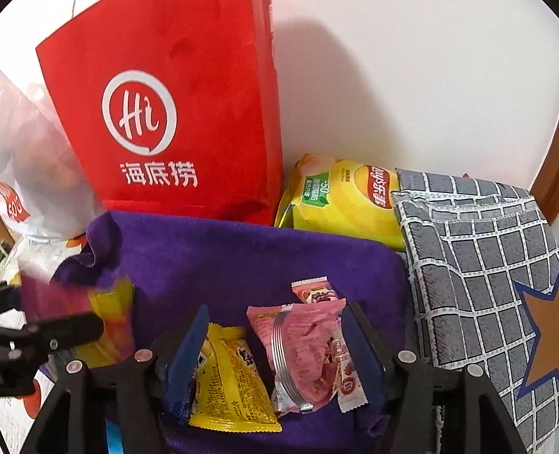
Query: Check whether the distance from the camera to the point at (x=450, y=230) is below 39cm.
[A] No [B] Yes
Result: B
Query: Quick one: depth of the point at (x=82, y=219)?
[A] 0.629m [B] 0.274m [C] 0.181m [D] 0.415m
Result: B
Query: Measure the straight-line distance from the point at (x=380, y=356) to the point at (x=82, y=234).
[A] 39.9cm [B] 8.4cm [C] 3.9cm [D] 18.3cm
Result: A
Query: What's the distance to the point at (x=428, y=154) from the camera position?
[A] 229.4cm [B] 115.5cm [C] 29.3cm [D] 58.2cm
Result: C
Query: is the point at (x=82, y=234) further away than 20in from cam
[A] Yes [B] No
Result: B
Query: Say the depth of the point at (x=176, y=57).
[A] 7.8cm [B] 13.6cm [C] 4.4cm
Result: B
